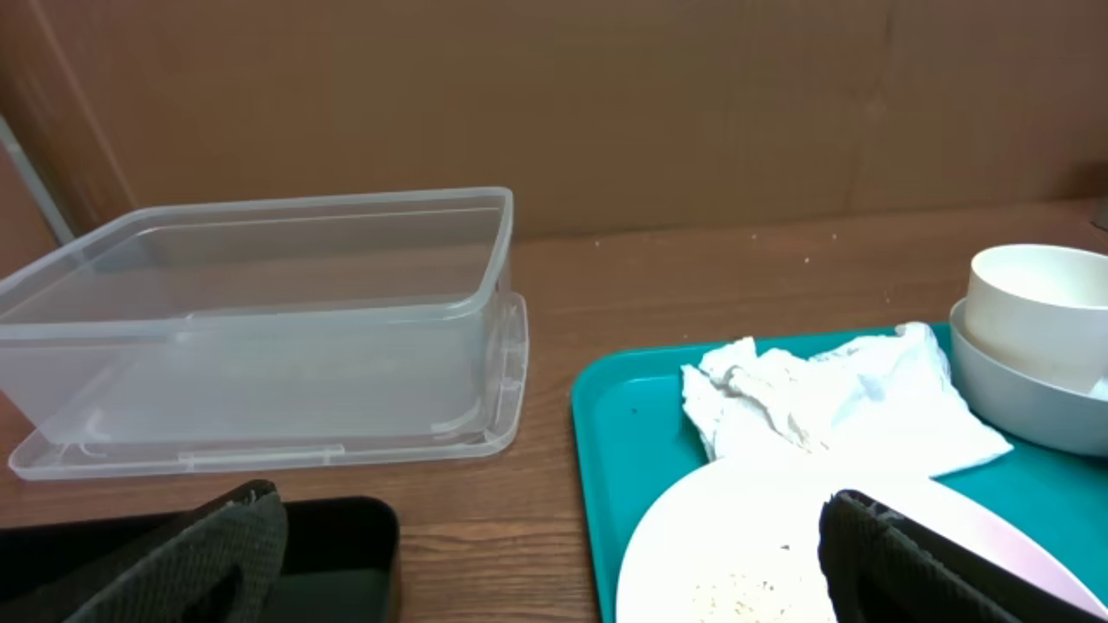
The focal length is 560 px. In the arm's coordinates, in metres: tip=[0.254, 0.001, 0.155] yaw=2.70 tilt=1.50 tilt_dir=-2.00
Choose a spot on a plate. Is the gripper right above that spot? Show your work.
Plate: at (745, 554)
Going straight down, the gripper lands: below the image
Error right in the image ≈ 0.078 m
Error up in the image ≈ 0.100 m
Image right, in the arm's axes = (cos(yaw), sin(yaw)) = (cos(2.70), sin(2.70)) = (-0.904, 0.427)
Image up, in the arm's axes = (-sin(yaw), cos(yaw)) = (-0.427, -0.904)
Move = error right × image right + error up × image up = 0.078 × (-0.904, 0.427) + 0.100 × (-0.427, -0.904) = (-0.113, -0.057) m
Target = tip + move = (0.254, 0.001) + (-0.113, -0.057) = (0.141, -0.056) m
Length of the move = √((-0.113)² + (-0.057)²) = 0.127 m
Lined up (within 0.02 m)? 0.127 ≥ 0.02, so no
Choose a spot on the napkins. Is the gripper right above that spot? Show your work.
Napkins: at (831, 407)
Going straight down, the gripper lands: below the image
Error right in the image ≈ 0.146 m
Error up in the image ≈ 0.180 m
Image right, in the arm's axes = (cos(yaw), sin(yaw)) = (cos(2.70), sin(2.70)) = (-0.904, 0.427)
Image up, in the arm's axes = (-sin(yaw), cos(yaw)) = (-0.427, -0.904)
Move = error right × image right + error up × image up = 0.146 × (-0.904, 0.427) + 0.180 × (-0.427, -0.904) = (-0.209, -0.100) m
Target = tip + move = (0.254, 0.001) + (-0.209, -0.100) = (0.045, -0.099) m
Length of the move = √((-0.209)² + (-0.100)²) = 0.232 m
Lined up (within 0.02 m)? 0.232 ≥ 0.02, so no
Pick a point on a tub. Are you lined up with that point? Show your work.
Tub: at (260, 321)
Going straight down, the gripper lands: below the image
Error right in the image ≈ -0.160 m
Error up in the image ≈ 0.186 m
Image right, in the arm's axes = (cos(yaw), sin(yaw)) = (cos(2.70), sin(2.70)) = (-0.904, 0.427)
Image up, in the arm's axes = (-sin(yaw), cos(yaw)) = (-0.427, -0.904)
Move = error right × image right + error up × image up = -0.160 × (-0.904, 0.427) + 0.186 × (-0.427, -0.904) = (0.065, -0.236) m
Target = tip + move = (0.254, 0.001) + (0.065, -0.236) = (0.319, -0.235) m
Length of the move = √(0.065² + (-0.236)²) = 0.245 m
Lined up (within 0.02 m)? 0.245 ≥ 0.02, so no
